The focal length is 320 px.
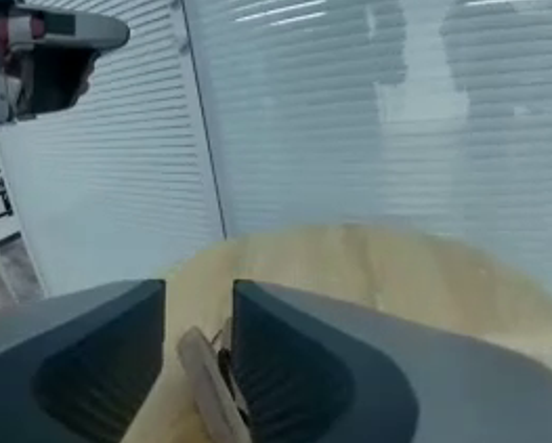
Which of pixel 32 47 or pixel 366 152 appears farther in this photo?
pixel 366 152

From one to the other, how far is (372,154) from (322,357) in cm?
55.5

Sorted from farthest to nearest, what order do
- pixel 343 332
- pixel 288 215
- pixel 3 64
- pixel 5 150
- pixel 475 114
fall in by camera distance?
1. pixel 5 150
2. pixel 288 215
3. pixel 475 114
4. pixel 3 64
5. pixel 343 332

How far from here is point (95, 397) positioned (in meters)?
0.082

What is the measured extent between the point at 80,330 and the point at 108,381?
2.4 centimetres

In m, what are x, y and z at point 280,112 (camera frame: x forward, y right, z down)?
(0.602, 0.013, -0.211)

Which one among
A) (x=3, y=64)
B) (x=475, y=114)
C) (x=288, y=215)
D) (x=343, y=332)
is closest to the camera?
(x=343, y=332)

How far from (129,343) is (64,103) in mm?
271

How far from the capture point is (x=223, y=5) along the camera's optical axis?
0.524 m

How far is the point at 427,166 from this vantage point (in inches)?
22.20

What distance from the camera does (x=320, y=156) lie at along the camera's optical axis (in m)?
0.619

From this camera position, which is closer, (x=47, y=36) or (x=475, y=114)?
(x=47, y=36)

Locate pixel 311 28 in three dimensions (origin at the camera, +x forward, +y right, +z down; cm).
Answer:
(50.8, 7.9, -34.0)

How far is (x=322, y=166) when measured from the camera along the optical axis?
0.630m

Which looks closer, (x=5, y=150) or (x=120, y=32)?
(x=120, y=32)

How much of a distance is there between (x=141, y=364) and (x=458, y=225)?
622 mm

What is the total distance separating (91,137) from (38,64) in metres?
0.674

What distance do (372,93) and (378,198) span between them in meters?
0.198

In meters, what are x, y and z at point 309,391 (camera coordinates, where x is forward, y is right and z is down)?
(0.086, 0.010, 0.045)

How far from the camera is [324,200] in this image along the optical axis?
0.661 metres

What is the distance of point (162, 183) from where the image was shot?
778 millimetres

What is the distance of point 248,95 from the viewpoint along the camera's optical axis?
1.978ft

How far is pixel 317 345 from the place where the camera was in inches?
3.20
